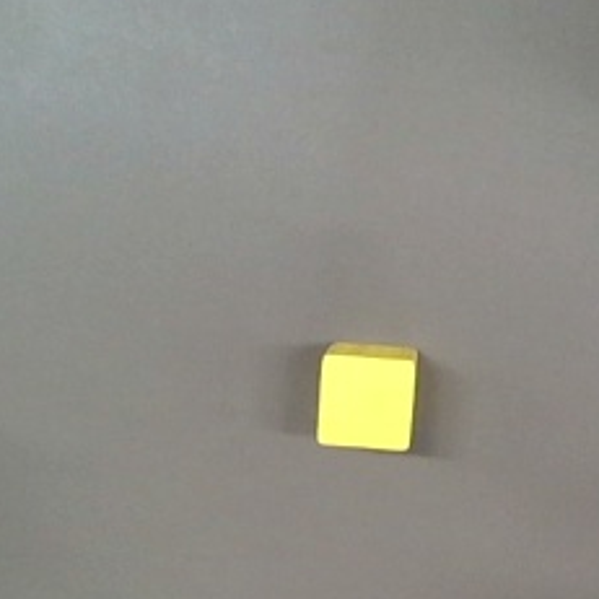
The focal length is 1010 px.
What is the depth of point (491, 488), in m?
0.590
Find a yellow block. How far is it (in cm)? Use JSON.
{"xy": [366, 382], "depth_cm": 53.0}
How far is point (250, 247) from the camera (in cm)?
56.8
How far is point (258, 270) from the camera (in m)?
0.570
